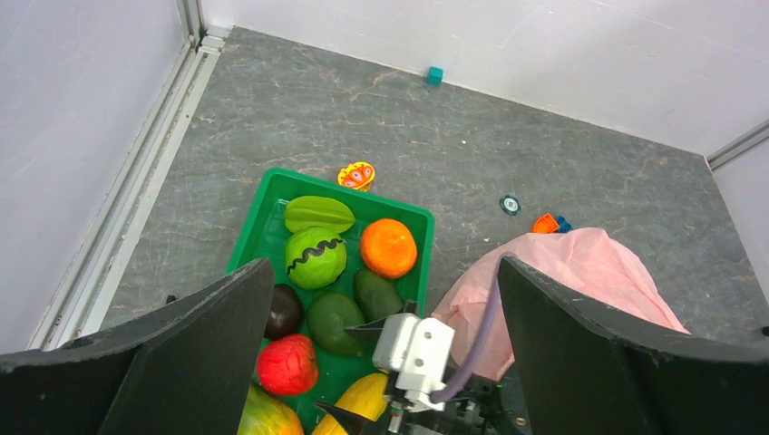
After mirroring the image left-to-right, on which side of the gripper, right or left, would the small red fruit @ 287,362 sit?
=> right
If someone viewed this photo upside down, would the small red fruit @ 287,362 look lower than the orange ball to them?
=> no
